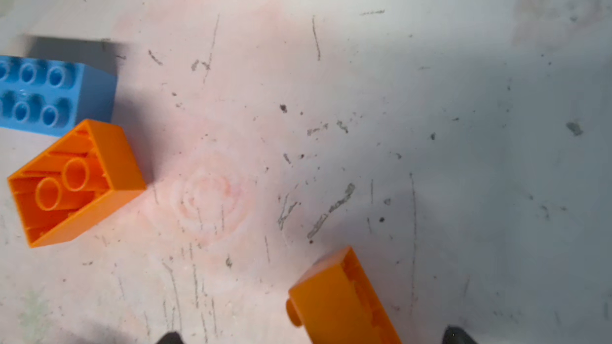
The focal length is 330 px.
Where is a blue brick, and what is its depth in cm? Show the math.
Pixel: (31, 95)
Edge pixels: (34, 132), (44, 59)
Span in pixels = √((44 − 34)² + (132 − 59)²) = 74 px
Physical span ≈ 3.3 cm
Depth = focal length × physical span / span in pixels = 330 × 3.3 / 74 = 14.7 cm
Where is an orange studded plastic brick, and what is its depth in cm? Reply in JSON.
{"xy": [81, 179], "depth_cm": 14.9}
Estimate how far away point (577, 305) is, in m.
0.116
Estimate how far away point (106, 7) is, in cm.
17.7
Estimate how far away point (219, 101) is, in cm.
15.5
